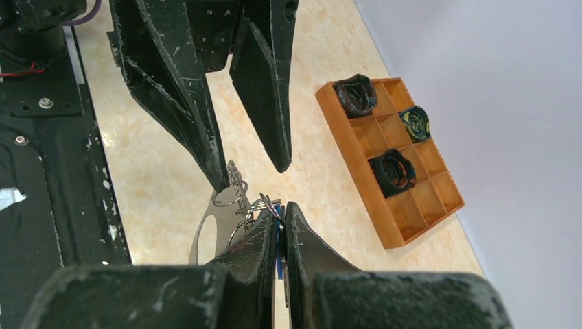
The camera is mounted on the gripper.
Work out which of point (454,125) and point (305,151) is closer to the camera.
point (305,151)

Which is the closer of the two, point (504,40) or point (18,46)?
point (18,46)

For this image, is point (535,175) less than 110 centimetres away from the camera? Reply YES or NO.
YES

